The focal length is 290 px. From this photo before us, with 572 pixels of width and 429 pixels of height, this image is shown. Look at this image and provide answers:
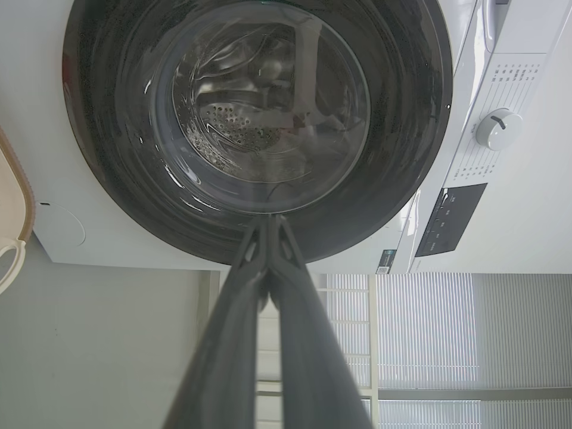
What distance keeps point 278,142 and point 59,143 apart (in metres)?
0.337

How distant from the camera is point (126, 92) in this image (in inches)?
14.05

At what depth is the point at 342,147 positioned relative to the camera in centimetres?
43.8

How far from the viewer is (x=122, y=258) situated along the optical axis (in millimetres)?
576

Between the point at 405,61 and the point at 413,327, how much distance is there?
2137 millimetres

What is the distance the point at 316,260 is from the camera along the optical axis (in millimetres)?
508

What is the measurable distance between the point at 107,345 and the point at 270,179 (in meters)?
0.761

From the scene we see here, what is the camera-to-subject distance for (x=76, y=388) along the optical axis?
28.01 inches

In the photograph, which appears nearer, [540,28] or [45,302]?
[540,28]

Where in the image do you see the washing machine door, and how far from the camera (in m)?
[115,167], 0.406 m

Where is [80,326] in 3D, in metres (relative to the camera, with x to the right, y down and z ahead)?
(-0.529, 0.289, 0.725)

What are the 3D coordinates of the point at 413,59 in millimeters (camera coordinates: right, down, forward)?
(147, -179, 333)

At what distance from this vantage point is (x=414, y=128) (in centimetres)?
37.7

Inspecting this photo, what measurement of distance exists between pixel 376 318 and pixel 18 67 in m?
2.214

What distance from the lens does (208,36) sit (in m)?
0.364

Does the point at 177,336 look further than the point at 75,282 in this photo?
Yes

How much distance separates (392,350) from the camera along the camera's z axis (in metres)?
2.065

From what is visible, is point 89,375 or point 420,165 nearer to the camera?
point 420,165
